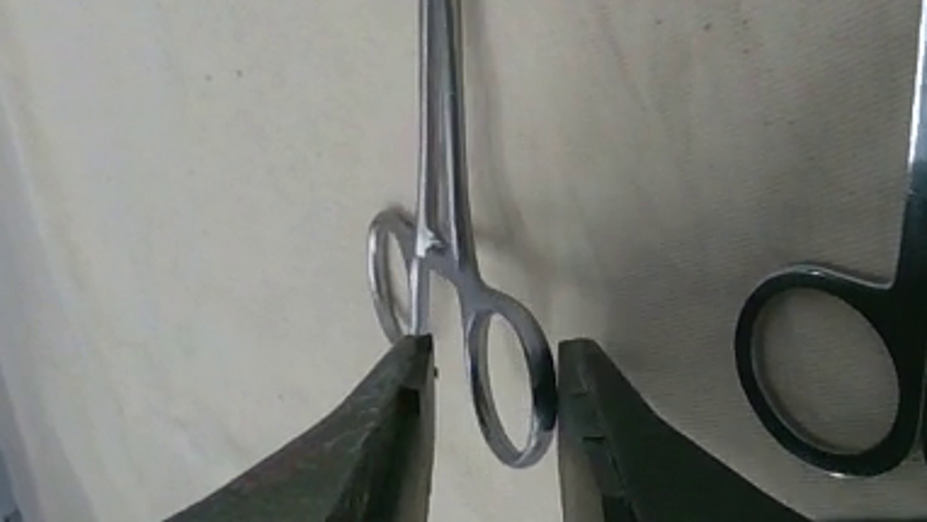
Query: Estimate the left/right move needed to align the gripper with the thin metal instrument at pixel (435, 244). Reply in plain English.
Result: The left-right offset of the thin metal instrument at pixel (435, 244) with respect to the end effector is 1.2 cm to the left.
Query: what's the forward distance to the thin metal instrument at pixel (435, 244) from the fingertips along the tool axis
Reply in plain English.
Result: Along the gripper's pointing direction, the thin metal instrument at pixel (435, 244) lies ahead of the fingertips by 2.7 cm.
